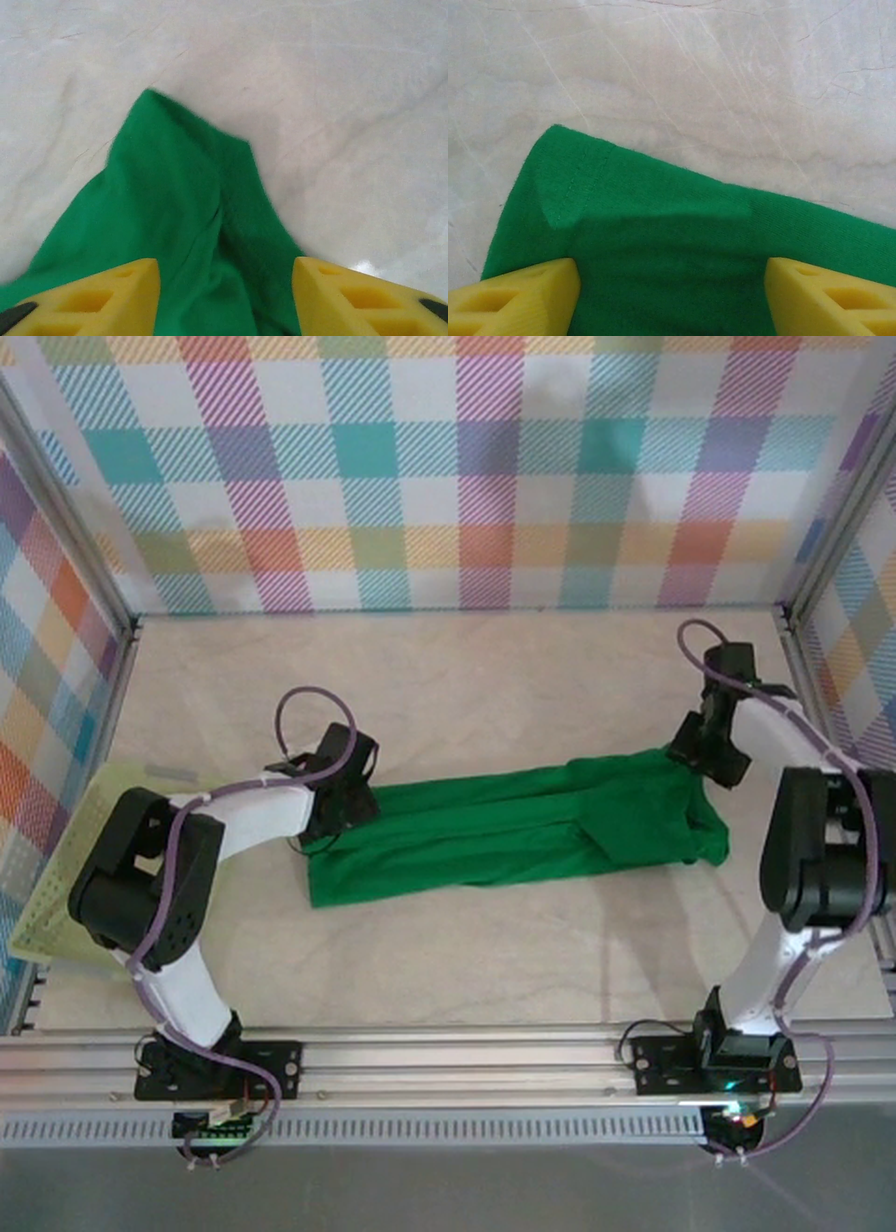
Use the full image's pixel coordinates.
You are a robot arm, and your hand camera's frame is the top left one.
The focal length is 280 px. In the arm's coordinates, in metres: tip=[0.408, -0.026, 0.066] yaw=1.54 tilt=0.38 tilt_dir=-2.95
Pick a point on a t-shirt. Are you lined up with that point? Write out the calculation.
T-shirt: at (175, 203)
Going straight down, the gripper lands at: (232, 229)
Gap right in the picture ≈ -0.029 m
Gap up in the picture ≈ 0.013 m
Picture right, in the arm's axes = (cos(yaw), sin(yaw)) = (cos(1.54), sin(1.54)) = (0.031, 1.000)
Picture up, in the arm's axes = (-sin(yaw), cos(yaw)) = (-1.000, 0.031)
Move = gap right · picture right + gap up · picture up = -0.029 · (0.031, 1.000) + 0.013 · (-1.000, 0.031) = (-0.014, -0.029) m
Target = tip + move = (0.408, -0.026) + (-0.014, -0.029) = (0.394, -0.055) m
Distance to move = √((-0.014)² + (-0.029)²) = 0.032 m
Lined up (within 0.02 m)? 0.032 ≥ 0.02, so no
